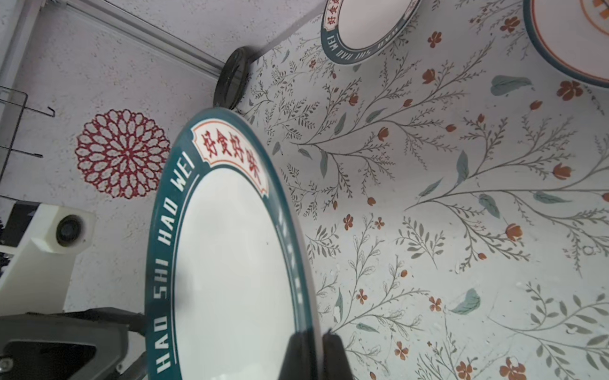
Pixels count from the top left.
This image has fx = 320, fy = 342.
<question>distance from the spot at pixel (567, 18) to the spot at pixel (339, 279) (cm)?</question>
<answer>30.9</answer>
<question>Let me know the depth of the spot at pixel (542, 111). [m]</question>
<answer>0.240</answer>
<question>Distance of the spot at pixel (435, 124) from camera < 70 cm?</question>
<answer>Yes.</answer>
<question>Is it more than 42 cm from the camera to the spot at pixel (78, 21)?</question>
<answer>Yes.</answer>
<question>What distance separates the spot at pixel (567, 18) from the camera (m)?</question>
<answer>0.231</answer>
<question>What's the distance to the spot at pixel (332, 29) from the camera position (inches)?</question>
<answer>17.8</answer>
